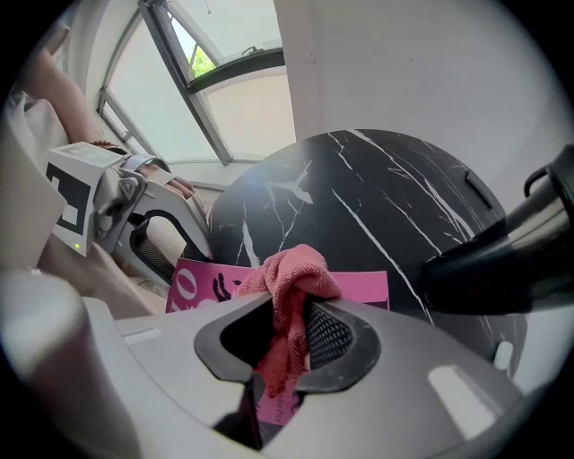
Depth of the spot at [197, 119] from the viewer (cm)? 84.1 centimeters.
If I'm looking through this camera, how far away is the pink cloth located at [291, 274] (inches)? 3.5 inches.
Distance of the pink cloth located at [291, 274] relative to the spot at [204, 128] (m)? 1.426 meters.
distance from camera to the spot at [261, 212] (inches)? 7.7 inches.
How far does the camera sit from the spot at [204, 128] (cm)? 92.1 centimeters.
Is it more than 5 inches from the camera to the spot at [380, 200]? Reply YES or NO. YES.
